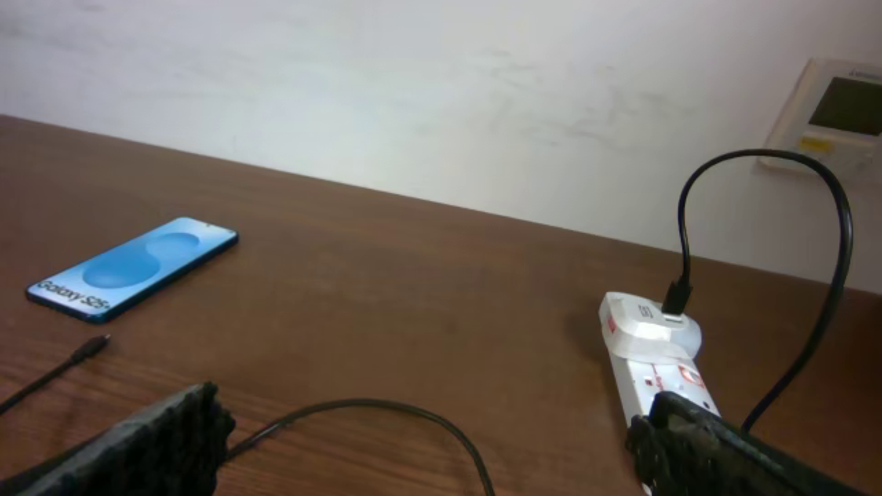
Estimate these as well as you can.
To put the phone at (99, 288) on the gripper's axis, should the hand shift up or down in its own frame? In gripper coordinates, pointing straight at the phone at (99, 288) requires the gripper to move down.
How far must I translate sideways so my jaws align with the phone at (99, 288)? The left-right offset of the phone at (99, 288) with respect to the end effector is 0.270 m to the left.
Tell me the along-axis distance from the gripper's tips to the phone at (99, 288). The forward offset of the phone at (99, 288) from the gripper's fingertips along the approach axis is 0.234 m.
